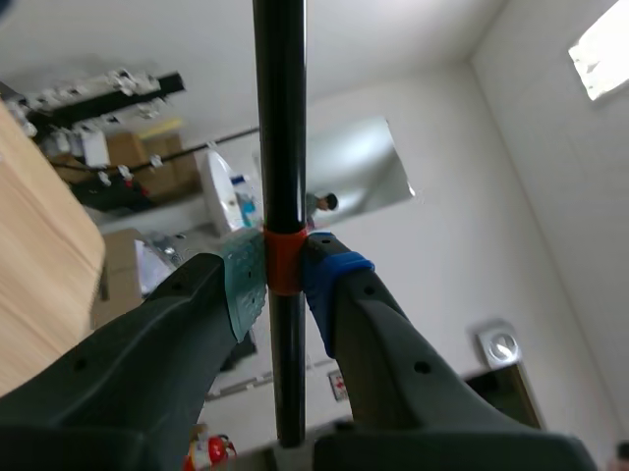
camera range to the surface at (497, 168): 2.54 metres
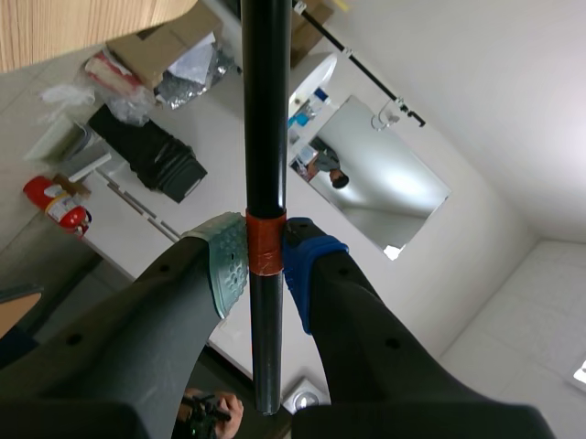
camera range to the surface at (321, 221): 2.28 metres
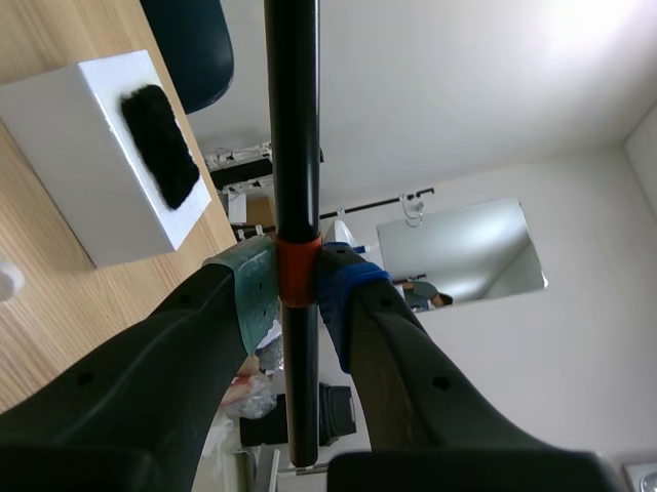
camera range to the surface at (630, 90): 1.98 metres
